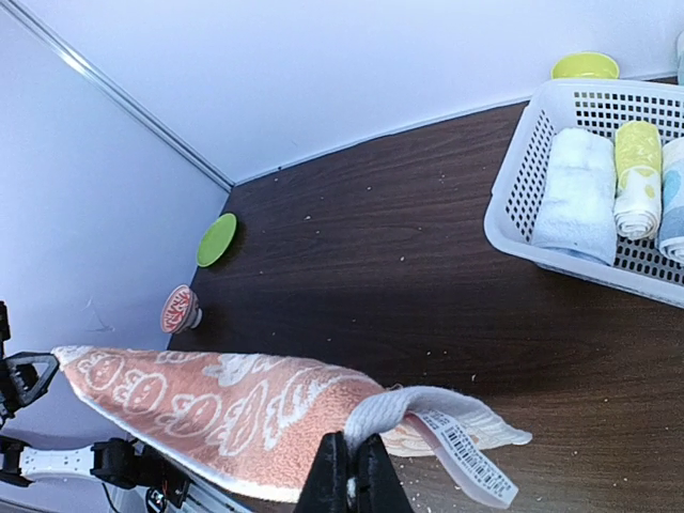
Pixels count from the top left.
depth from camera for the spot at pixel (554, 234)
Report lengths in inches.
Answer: Roughly 13.2 inches.
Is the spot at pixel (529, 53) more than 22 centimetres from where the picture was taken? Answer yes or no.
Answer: Yes.
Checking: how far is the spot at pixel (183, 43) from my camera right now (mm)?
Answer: Roughly 601 millimetres.
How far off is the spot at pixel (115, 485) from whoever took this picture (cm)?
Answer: Roughly 47.1 centimetres.
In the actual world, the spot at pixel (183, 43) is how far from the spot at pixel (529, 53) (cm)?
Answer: Roughly 65.1 centimetres.
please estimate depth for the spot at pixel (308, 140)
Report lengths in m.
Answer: Roughly 0.794 metres.
